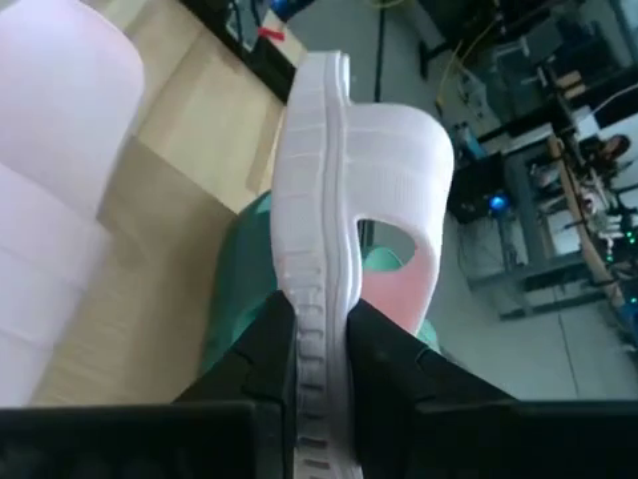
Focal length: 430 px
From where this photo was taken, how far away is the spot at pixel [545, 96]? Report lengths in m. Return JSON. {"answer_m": 4.020}
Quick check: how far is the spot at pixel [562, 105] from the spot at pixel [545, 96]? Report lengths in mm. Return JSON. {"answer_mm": 270}
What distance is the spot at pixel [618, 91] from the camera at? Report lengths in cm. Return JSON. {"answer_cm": 362.6}
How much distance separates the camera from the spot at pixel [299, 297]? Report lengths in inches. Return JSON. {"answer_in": 3.7}
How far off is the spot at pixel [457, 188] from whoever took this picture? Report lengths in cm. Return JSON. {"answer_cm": 369.8}
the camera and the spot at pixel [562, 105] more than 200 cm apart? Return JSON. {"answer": true}
